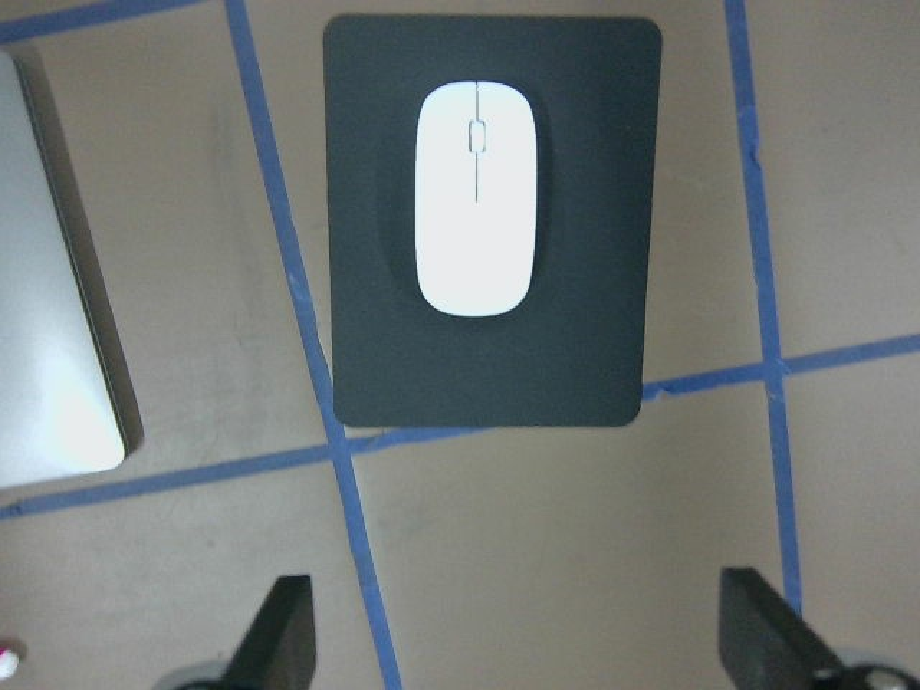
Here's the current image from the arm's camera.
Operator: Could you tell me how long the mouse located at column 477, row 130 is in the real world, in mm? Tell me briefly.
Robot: Probably 112 millimeters.
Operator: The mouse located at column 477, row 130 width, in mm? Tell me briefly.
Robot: Probably around 58 millimeters.
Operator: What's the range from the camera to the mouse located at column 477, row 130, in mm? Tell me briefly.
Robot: Roughly 314 millimeters from the viewpoint.
